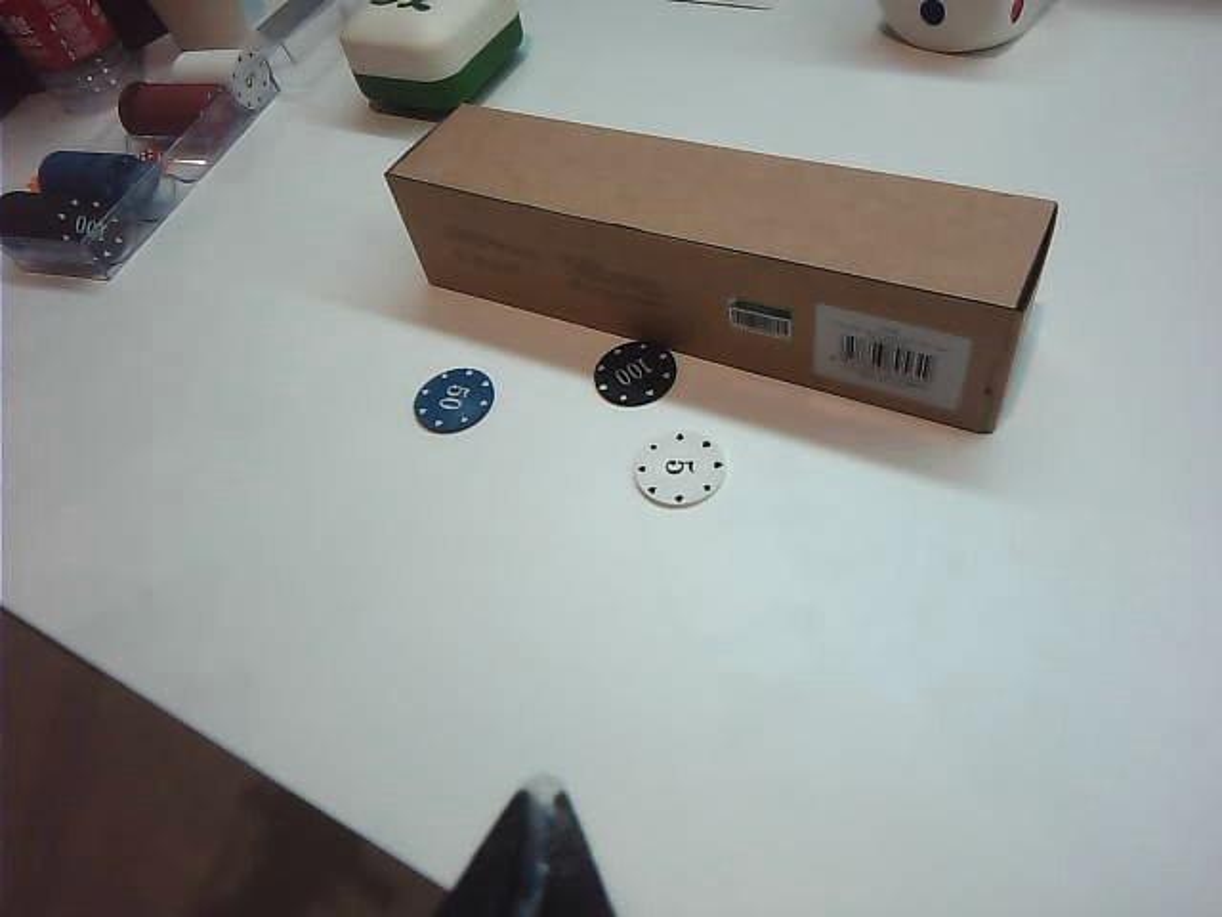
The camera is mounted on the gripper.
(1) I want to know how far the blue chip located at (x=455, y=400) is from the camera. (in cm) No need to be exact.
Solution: Maybe 41 cm.
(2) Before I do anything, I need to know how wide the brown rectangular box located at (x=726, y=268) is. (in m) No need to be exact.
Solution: I'd say 0.09 m.
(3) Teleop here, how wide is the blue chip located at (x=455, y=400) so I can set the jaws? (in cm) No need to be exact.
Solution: roughly 4 cm
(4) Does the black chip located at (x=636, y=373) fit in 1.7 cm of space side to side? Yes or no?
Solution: no
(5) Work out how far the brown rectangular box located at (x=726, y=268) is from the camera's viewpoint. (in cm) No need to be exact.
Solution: The brown rectangular box located at (x=726, y=268) sits about 35 cm away.
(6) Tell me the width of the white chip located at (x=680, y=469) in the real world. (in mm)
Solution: Best guess: 39 mm.
